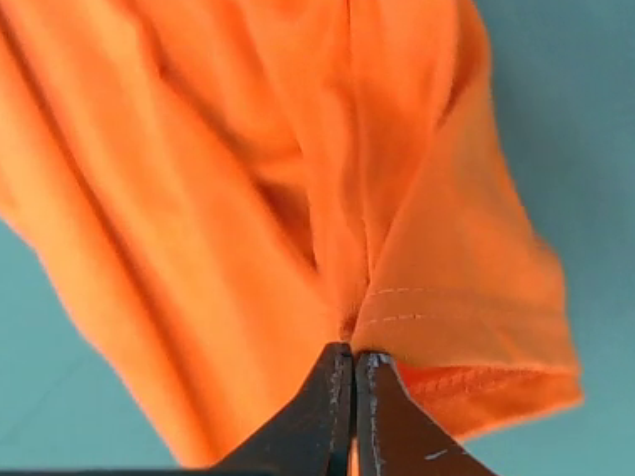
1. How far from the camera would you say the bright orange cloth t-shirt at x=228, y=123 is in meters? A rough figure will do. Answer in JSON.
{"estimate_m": 0.22}
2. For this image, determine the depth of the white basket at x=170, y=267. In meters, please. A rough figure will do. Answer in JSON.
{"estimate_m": null}
